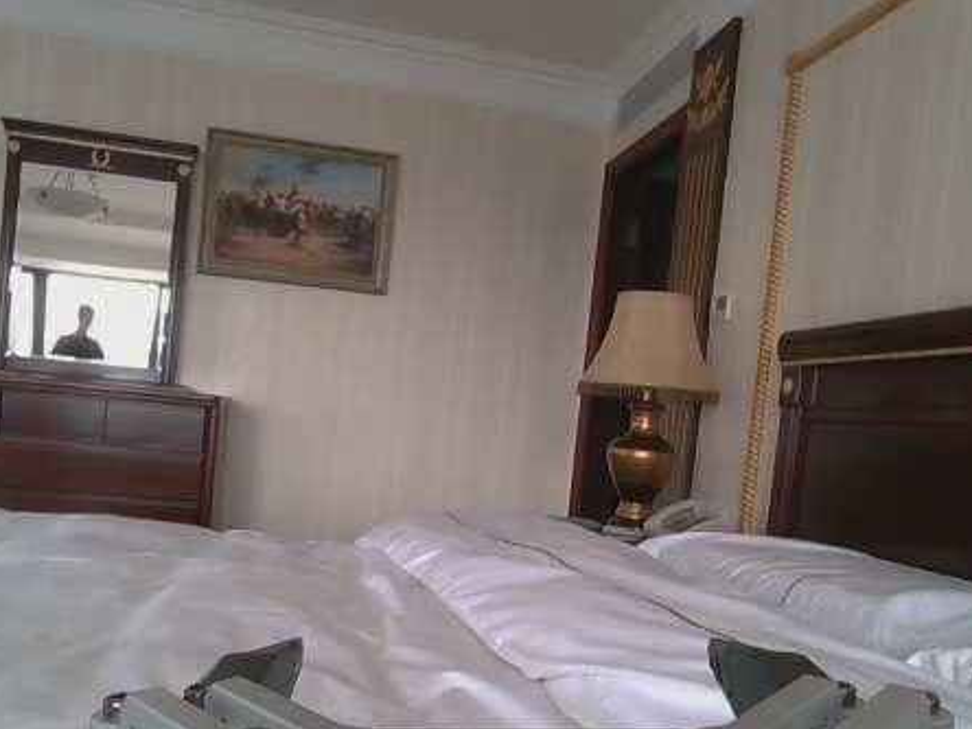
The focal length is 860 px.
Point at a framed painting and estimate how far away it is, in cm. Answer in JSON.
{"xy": [298, 213], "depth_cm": 365.1}
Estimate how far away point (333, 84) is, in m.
3.65
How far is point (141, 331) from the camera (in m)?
3.53
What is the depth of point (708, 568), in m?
1.74
